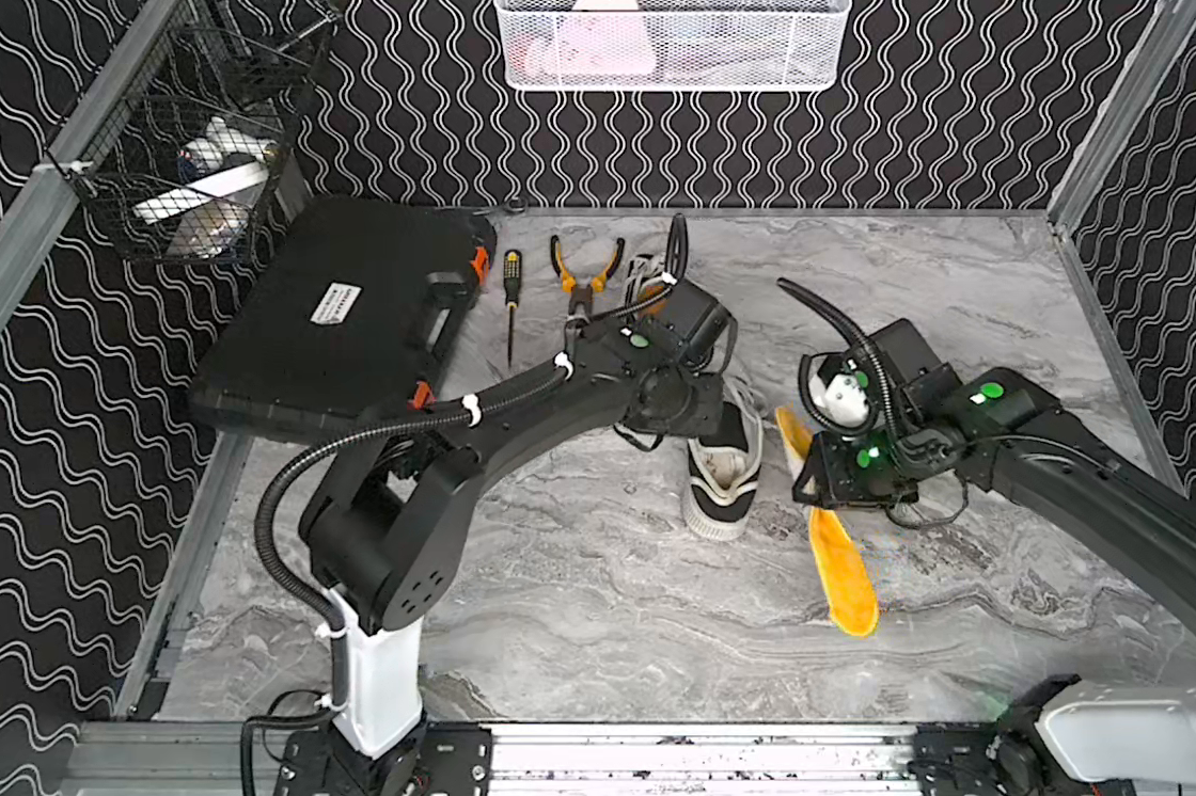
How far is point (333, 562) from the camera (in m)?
0.505
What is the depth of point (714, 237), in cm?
120.1
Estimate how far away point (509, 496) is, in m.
0.940
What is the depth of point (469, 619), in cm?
85.1
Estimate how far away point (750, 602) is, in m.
0.864
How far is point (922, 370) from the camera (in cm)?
64.3
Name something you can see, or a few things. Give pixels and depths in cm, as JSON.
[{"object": "black yellow screwdriver", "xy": [513, 258], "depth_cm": 113.5}, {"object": "black plastic tool case", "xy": [342, 329], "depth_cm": 102.0}]
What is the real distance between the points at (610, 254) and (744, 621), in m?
0.543
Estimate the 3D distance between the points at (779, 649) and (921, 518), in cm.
22.9
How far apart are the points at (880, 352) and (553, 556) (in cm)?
45.9
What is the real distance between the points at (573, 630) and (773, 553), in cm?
23.7
